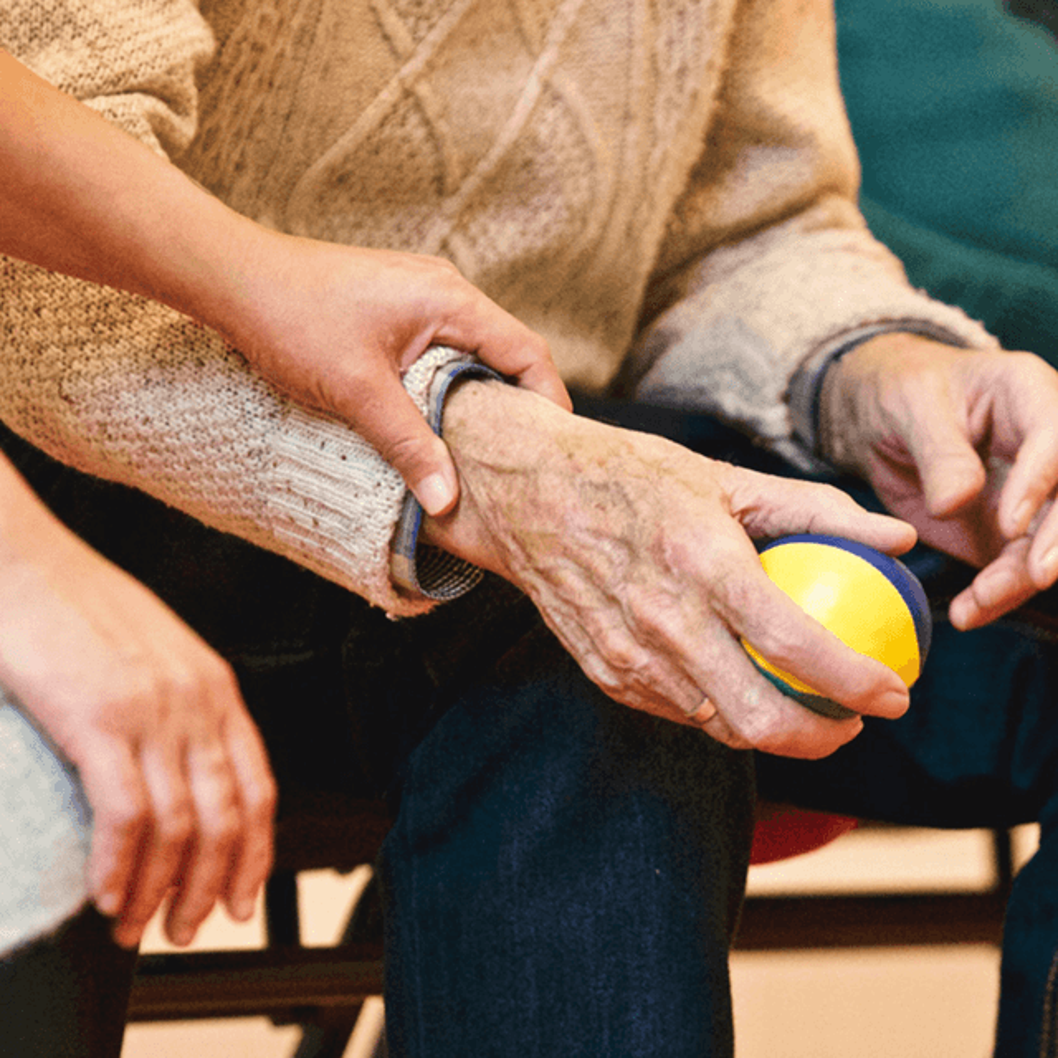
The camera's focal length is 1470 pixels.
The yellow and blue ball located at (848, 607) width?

6.6 centimetres.

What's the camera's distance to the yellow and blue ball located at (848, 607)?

49.4 centimetres.

